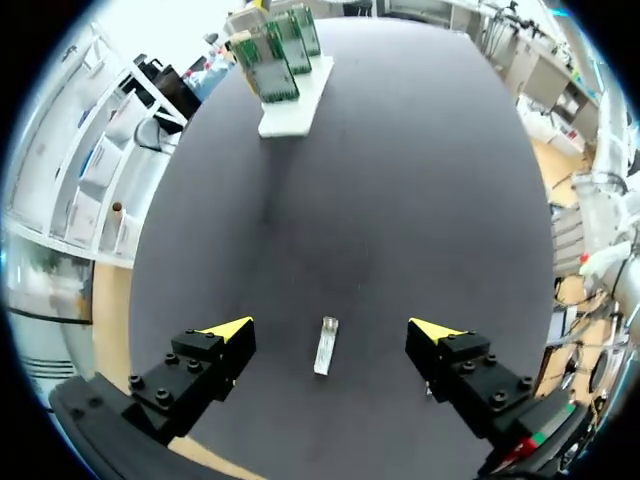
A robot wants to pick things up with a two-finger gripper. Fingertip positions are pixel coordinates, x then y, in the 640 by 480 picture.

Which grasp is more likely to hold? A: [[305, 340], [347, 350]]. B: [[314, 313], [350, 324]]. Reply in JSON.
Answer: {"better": "A", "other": "slips"}

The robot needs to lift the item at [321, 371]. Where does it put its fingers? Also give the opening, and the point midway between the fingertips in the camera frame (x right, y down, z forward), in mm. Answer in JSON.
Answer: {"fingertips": [[307, 342], [344, 351]], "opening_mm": 38, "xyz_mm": [-4, 101, 190]}

